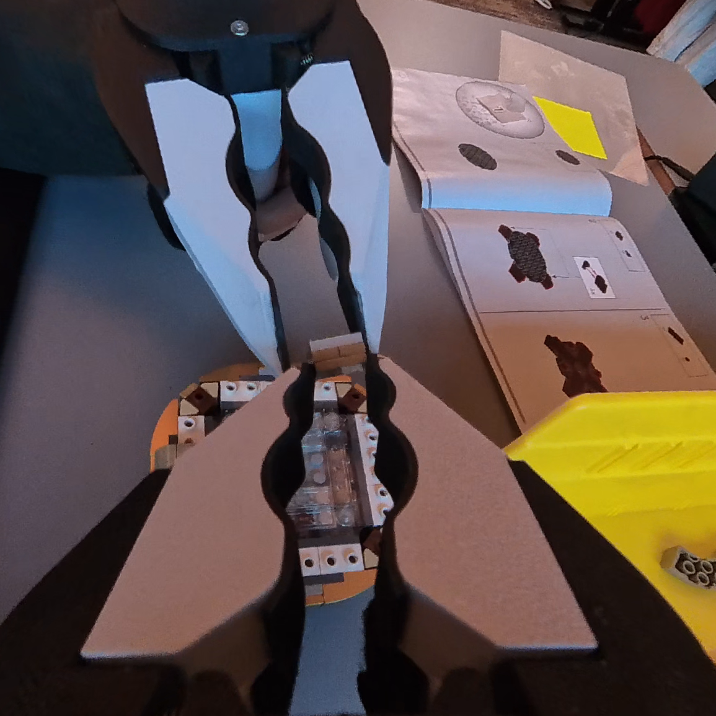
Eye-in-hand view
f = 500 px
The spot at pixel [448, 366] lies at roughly 29.8 cm from the camera.
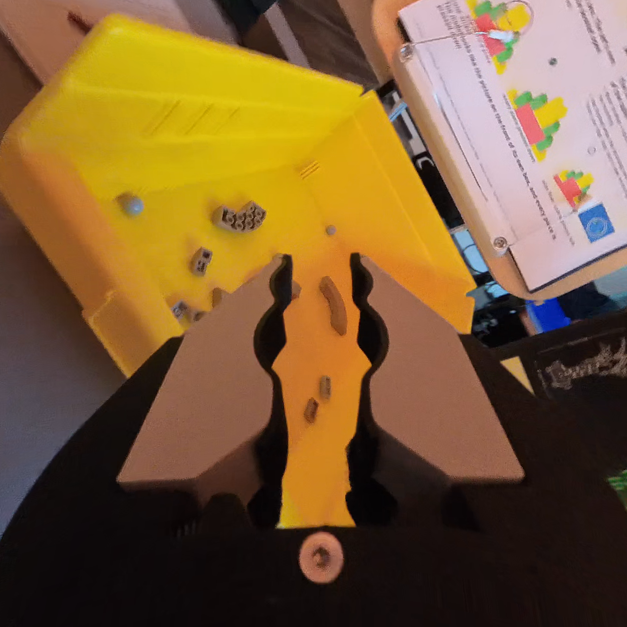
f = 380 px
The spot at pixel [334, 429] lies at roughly 28.1 cm from the camera.
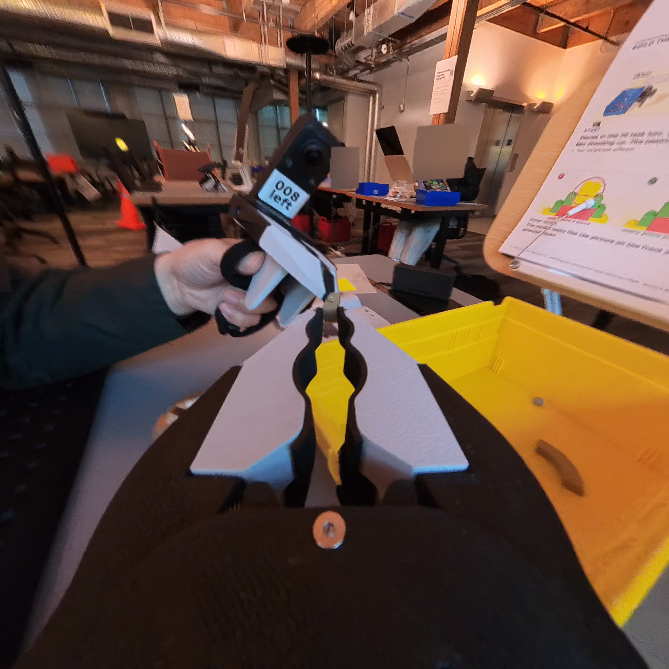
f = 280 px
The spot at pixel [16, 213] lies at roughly 343.4 cm from the camera.
